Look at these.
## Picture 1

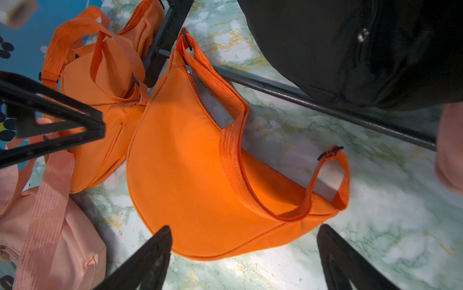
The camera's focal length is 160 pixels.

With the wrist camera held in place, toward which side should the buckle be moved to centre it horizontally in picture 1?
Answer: left
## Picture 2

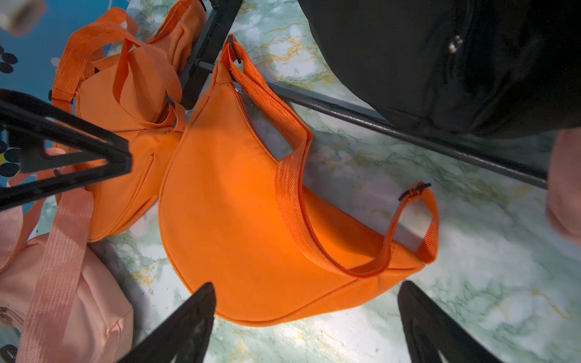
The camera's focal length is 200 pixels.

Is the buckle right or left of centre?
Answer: right
